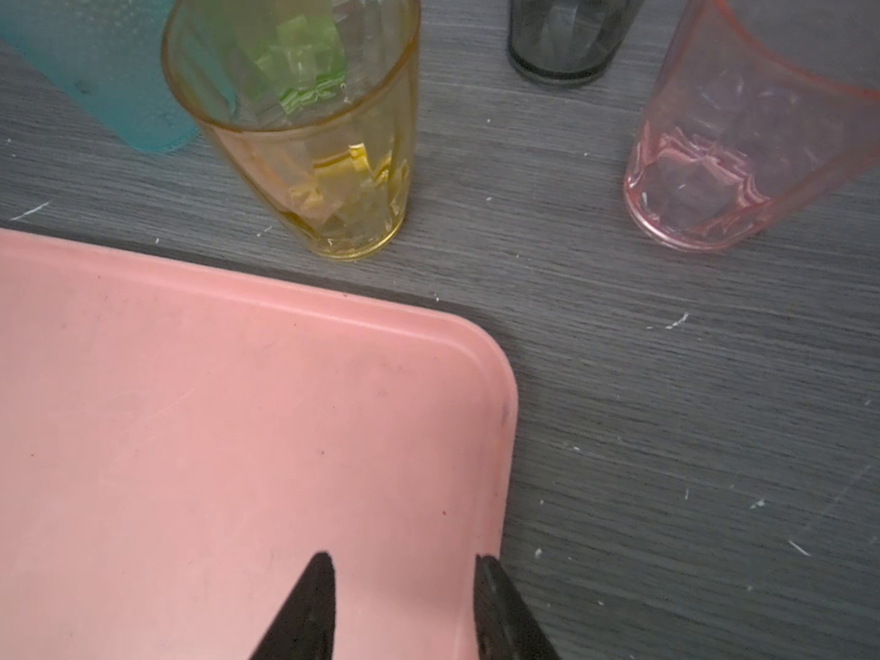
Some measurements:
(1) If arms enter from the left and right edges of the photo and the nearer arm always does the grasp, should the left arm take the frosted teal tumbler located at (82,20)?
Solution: Yes.
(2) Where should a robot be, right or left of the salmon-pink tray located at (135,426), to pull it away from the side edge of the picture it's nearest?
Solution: Right.
